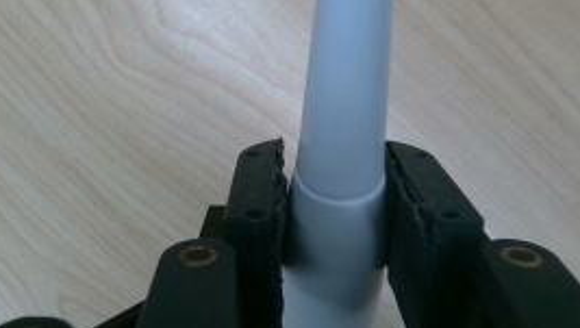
**Tell me the distance from the camera to the surface at <576, 59>. (Unit: centimetres) Round it.**
The camera is 20 centimetres from the surface at <576, 59>.

**Report the point-to-point distance between the surface at <576, 59> and the surface at <174, 120>. (Unit: centimetres) Round it.**
Around 18 centimetres, point to point.

**How far away from the viewer does the surface at <570, 177> sit? (Unit: centimetres) Round it.**
It's 20 centimetres away.

**Depth reading at the surface at <555, 231>? (Unit: centimetres) Round it.**
Roughly 20 centimetres from the viewpoint.

**How far does the surface at <470, 114> sit from the surface at <131, 92>? (Unit: centimetres) Round it.**
Somewhere around 15 centimetres.

**the depth at the surface at <40, 16>? (Unit: centimetres) Round it.**
Somewhere near 21 centimetres.

**Find the depth of the surface at <174, 120>. (Unit: centimetres) Round it.**
Somewhere near 21 centimetres.

**Estimate depth: the surface at <470, 114>. (Unit: centimetres) Round it.**
Looks like 20 centimetres.

